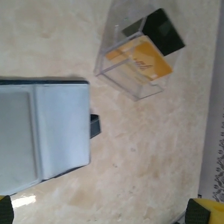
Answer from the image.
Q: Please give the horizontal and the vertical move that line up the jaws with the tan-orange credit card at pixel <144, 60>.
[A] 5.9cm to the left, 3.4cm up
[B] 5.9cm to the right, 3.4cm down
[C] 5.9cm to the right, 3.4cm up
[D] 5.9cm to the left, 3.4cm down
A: C
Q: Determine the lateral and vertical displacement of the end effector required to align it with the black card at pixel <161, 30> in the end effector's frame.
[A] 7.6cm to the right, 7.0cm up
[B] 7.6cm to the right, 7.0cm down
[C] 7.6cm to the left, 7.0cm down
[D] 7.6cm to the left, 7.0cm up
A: A
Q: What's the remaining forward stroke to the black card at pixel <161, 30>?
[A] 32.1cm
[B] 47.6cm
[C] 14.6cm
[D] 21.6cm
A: D
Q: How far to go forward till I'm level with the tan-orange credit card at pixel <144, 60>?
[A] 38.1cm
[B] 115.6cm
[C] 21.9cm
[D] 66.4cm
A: C
